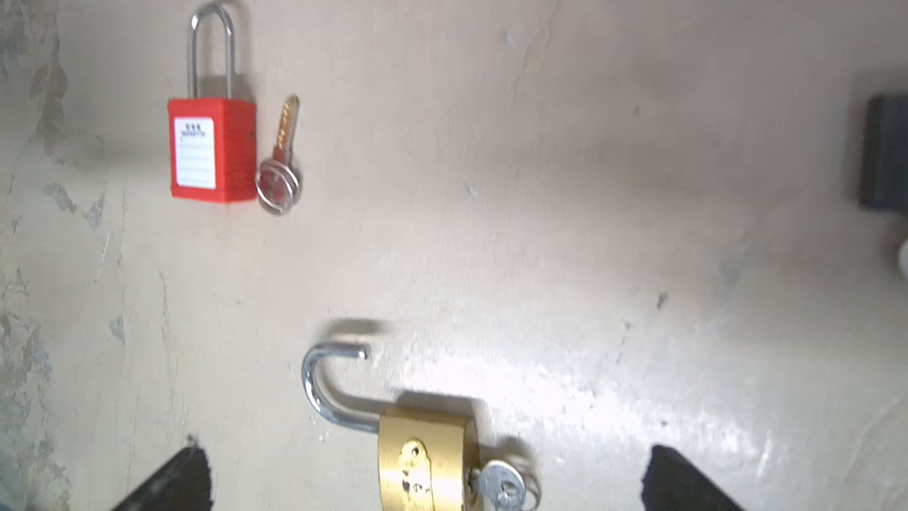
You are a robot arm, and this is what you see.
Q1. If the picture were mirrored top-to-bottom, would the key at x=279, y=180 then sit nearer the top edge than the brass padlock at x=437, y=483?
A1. no

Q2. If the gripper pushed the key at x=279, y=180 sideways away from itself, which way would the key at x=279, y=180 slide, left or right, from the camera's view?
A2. left

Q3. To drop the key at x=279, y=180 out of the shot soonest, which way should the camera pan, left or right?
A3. right

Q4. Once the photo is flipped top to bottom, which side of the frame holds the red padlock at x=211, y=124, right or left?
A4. left

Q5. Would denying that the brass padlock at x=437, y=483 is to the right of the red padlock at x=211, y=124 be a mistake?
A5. yes

